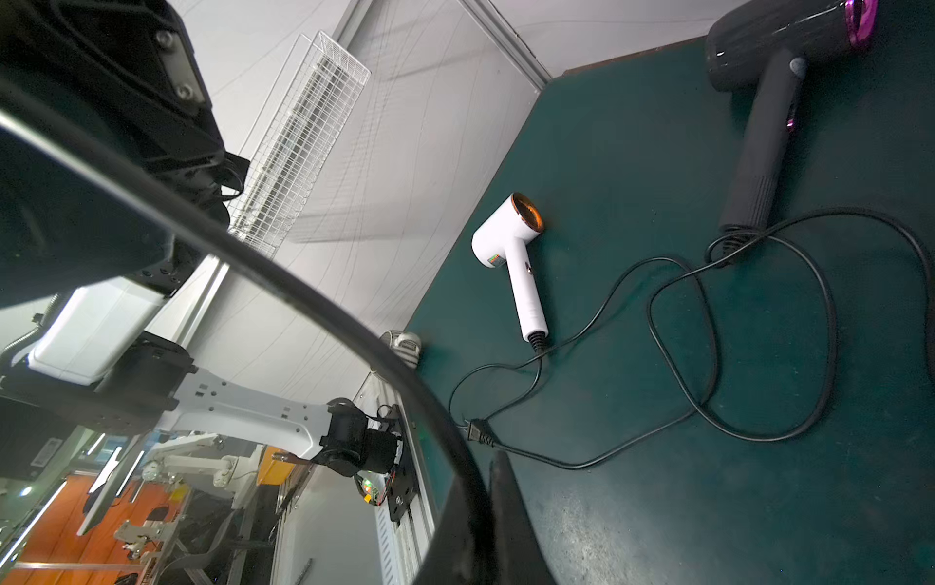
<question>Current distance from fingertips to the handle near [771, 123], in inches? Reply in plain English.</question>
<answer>Distance from the claw tips to the handle near [771, 123] is estimated at 15.2 in.</answer>
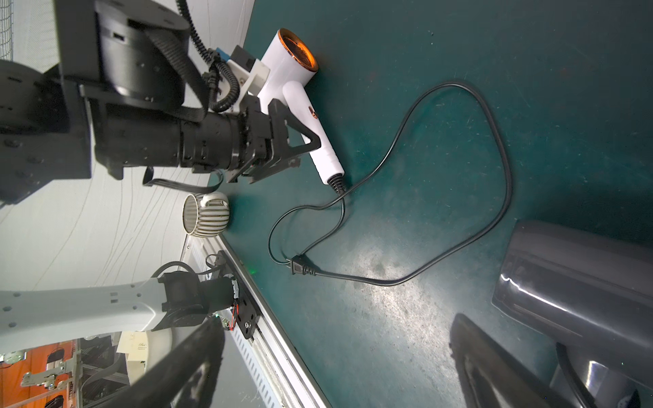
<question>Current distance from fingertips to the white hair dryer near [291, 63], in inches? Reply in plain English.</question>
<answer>Distance from the claw tips to the white hair dryer near [291, 63] is estimated at 13.8 in.</answer>
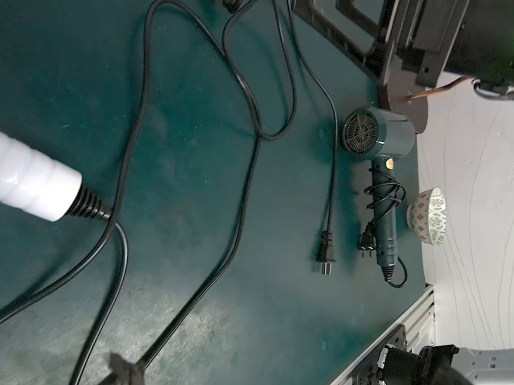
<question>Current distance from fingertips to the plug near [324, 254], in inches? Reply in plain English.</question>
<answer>Distance from the claw tips to the plug near [324, 254] is estimated at 13.0 in.</answer>
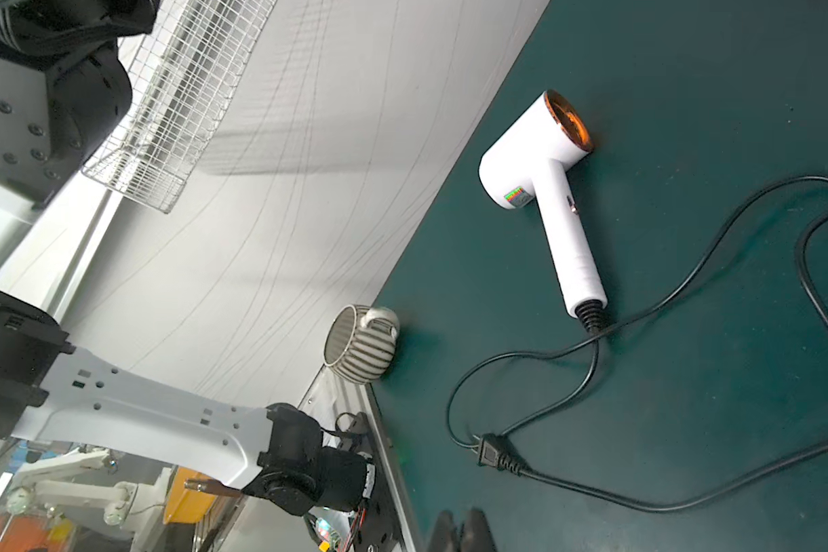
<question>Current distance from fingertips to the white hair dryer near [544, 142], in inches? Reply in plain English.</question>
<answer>Distance from the claw tips to the white hair dryer near [544, 142] is estimated at 16.9 in.</answer>
